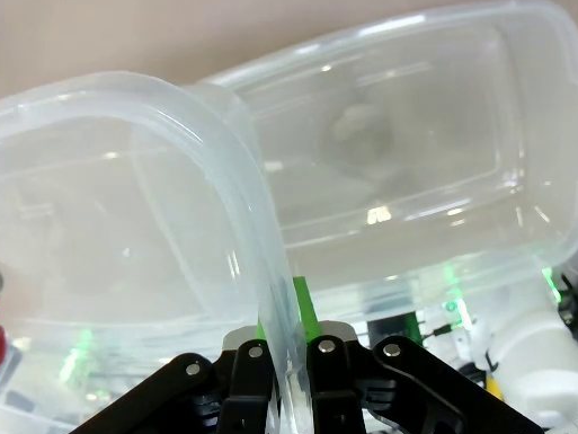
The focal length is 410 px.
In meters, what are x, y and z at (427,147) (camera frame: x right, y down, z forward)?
(0.124, -0.062, 0.351)

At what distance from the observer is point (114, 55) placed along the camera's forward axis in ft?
1.08

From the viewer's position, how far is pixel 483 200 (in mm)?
369

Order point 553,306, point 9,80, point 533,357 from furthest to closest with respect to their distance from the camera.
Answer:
point 553,306 > point 533,357 > point 9,80

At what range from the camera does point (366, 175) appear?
367 mm

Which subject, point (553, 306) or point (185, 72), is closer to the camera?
point (185, 72)

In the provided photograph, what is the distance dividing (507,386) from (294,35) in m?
0.44

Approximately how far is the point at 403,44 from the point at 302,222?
18.8 cm

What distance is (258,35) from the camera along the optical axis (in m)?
0.32

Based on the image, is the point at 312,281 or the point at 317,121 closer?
the point at 317,121

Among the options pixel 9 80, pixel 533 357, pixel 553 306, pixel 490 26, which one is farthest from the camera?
pixel 553 306

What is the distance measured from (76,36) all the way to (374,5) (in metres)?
0.27

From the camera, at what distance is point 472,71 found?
1.038ft

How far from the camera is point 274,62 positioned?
12.81 inches

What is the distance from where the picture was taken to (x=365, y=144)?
35.5 cm

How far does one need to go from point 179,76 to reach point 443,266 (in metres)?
0.32

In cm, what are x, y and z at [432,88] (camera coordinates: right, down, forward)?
(12.3, -10.9, 32.7)

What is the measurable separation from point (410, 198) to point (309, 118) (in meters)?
0.12

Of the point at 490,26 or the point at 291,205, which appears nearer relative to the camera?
the point at 490,26

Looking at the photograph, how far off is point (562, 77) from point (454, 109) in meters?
0.11

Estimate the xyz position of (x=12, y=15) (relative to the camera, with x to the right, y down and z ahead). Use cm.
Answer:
(-27.7, -20.3, 31.1)

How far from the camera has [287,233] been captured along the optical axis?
0.40m

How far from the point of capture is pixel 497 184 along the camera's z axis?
0.36 m
